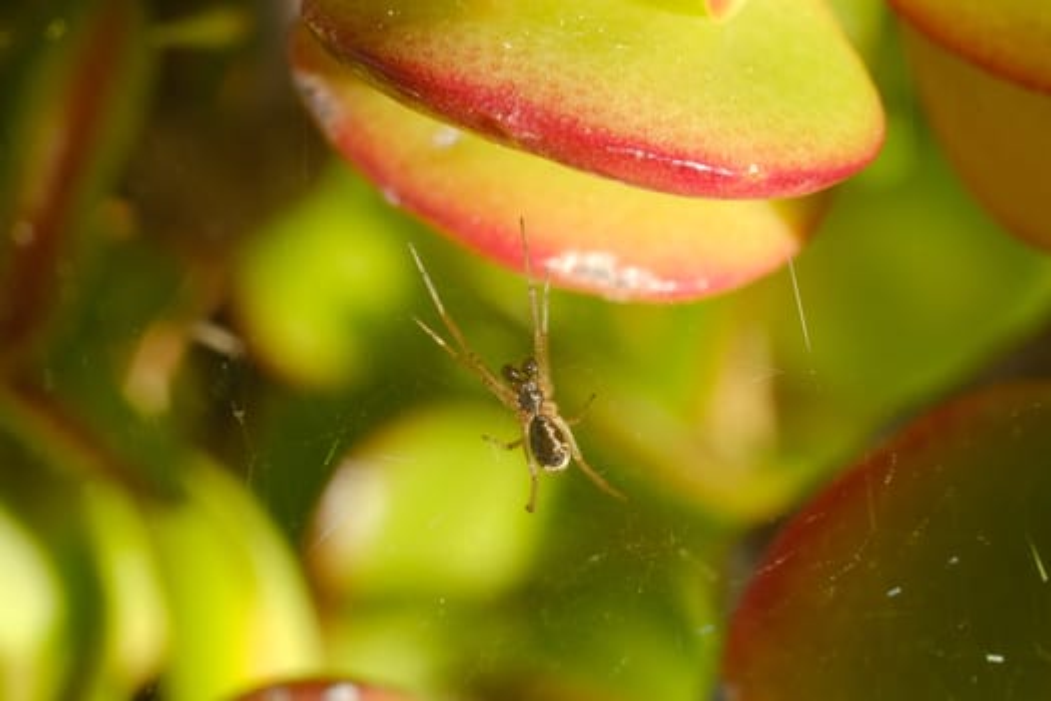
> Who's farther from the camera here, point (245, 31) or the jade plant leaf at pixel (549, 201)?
Point (245, 31).
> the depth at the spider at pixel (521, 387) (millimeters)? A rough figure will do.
108 millimetres.
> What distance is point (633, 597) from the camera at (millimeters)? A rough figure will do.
108 millimetres.
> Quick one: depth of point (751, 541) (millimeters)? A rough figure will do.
110 millimetres.
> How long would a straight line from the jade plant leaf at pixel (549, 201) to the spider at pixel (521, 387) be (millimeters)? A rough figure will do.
9 millimetres.
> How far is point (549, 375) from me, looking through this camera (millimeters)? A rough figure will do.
106 millimetres.
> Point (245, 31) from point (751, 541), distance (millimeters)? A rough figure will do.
44 millimetres.
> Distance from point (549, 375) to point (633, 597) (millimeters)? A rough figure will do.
11 millimetres.
